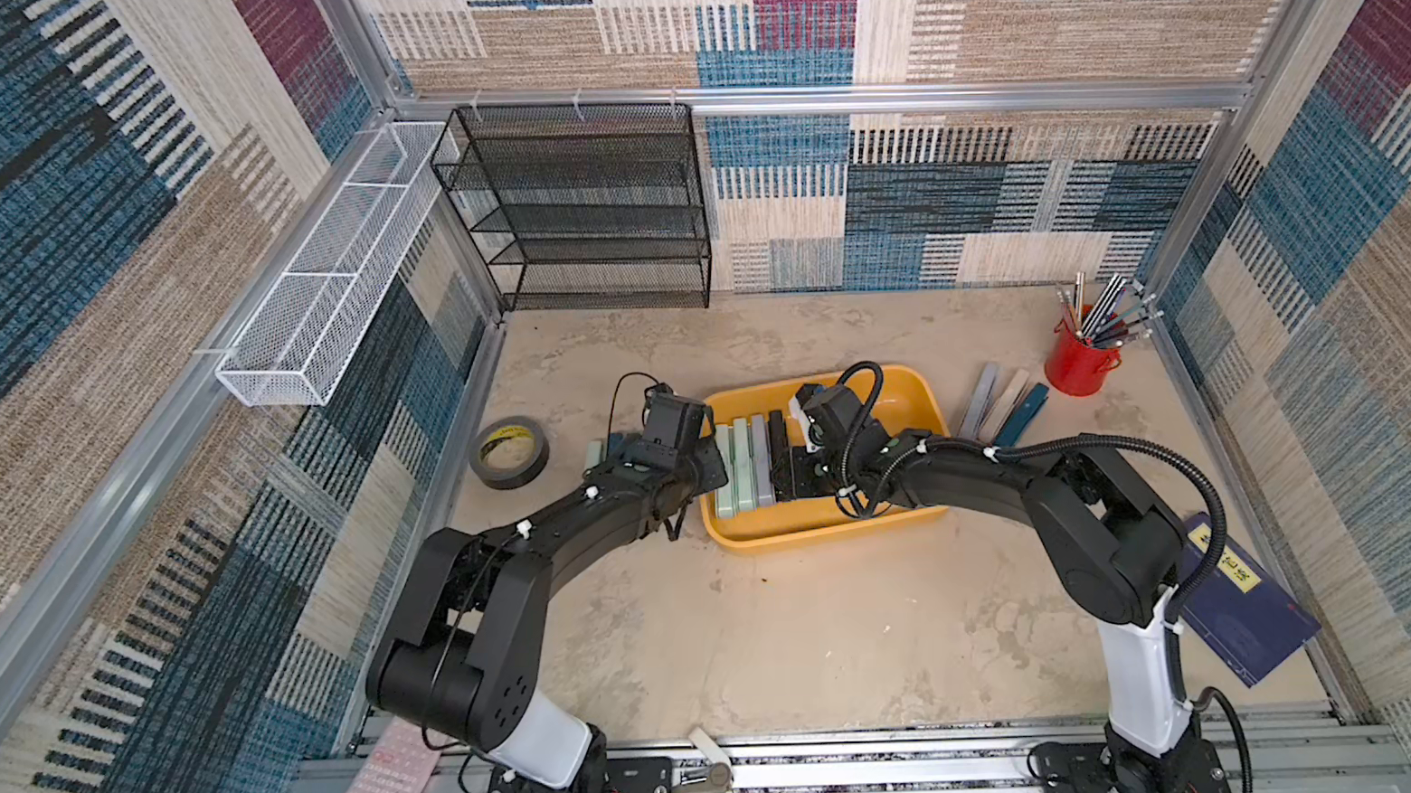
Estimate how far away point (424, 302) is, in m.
1.053
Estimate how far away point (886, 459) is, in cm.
72.6
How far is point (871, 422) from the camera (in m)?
0.781
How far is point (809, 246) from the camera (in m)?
1.199
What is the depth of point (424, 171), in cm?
85.5
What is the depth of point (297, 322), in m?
0.734
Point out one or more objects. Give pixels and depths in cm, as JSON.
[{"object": "red pen holder cup", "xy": [1074, 366], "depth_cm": 105.1}, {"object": "black wire mesh shelf", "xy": [563, 205], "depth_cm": 111.9}, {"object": "black yellow tape roll", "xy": [507, 455], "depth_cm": 103.0}, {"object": "dark blue booklet", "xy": [1252, 615], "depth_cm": 86.3}, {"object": "white wire mesh basket", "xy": [298, 344], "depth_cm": 71.7}]
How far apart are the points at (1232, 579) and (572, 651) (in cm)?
84.6
